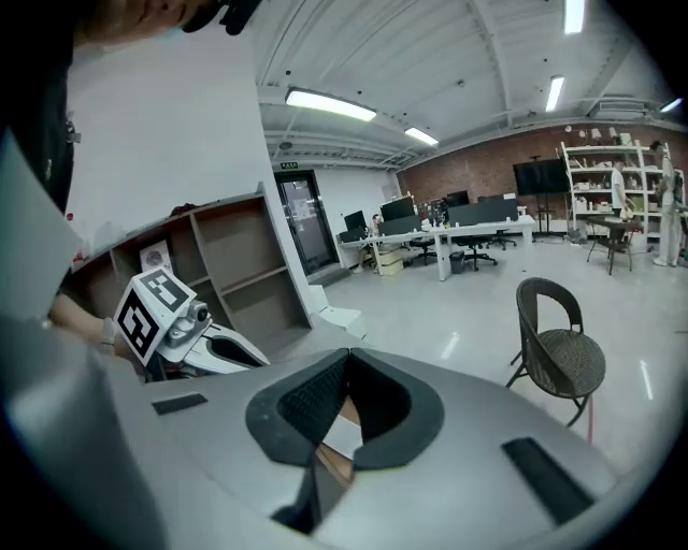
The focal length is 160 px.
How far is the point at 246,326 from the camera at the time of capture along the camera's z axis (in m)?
0.61

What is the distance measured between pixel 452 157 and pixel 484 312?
13.969 feet

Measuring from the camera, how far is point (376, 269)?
3617 mm

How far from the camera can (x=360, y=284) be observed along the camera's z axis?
10.288 ft

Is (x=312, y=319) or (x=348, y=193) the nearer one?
(x=312, y=319)

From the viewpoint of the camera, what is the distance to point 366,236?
10.506 feet

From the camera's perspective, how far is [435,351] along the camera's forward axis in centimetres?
113.5

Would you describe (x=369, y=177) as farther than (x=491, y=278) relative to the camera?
Yes

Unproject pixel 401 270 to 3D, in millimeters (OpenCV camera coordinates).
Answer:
(1085, -36, 3194)

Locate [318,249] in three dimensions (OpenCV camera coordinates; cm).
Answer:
(-68.9, -53.1, 383.5)

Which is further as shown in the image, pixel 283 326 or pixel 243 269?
pixel 283 326

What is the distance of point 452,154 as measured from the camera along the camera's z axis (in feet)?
10.90

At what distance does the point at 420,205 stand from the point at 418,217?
9.10 inches

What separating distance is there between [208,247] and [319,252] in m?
3.38

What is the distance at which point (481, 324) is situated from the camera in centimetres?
118.6

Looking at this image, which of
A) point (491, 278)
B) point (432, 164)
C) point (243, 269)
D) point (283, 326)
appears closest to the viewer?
point (243, 269)

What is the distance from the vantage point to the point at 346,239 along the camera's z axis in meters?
3.64

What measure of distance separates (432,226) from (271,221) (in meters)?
2.23

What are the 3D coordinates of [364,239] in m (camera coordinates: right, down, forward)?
(0.348, -0.662, 3.222)

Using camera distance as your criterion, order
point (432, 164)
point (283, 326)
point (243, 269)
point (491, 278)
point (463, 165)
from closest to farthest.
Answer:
point (243, 269), point (283, 326), point (491, 278), point (463, 165), point (432, 164)

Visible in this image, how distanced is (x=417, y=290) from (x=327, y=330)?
1905mm

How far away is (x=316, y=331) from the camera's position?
0.63 meters

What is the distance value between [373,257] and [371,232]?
2.098 ft
